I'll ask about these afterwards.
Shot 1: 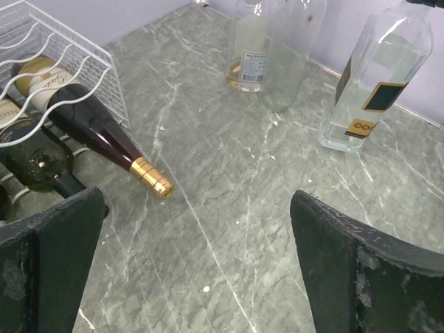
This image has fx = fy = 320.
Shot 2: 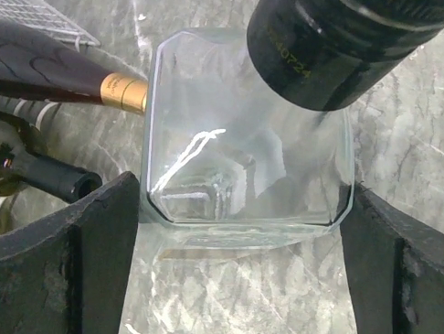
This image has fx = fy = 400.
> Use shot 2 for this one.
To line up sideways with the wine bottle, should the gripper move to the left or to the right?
left
